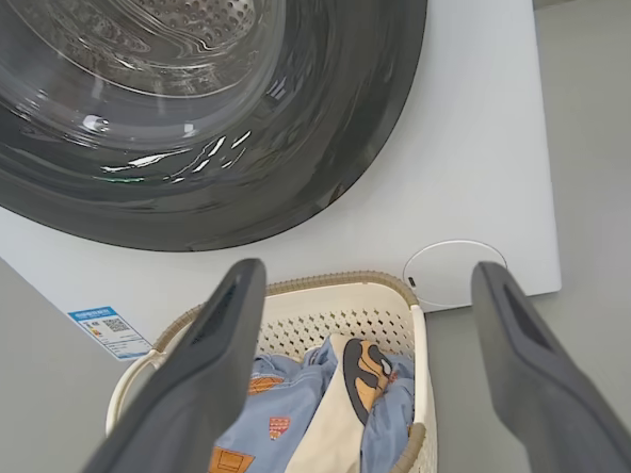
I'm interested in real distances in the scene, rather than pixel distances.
straight-line distance the point at (x=13, y=299) to the point at (x=515, y=7): 980 mm
camera depth of the point at (x=357, y=316): 558 mm
the point at (x=5, y=283)/the point at (x=515, y=7) farther from lens: the point at (x=5, y=283)
the point at (x=339, y=259) observed depth: 553 mm
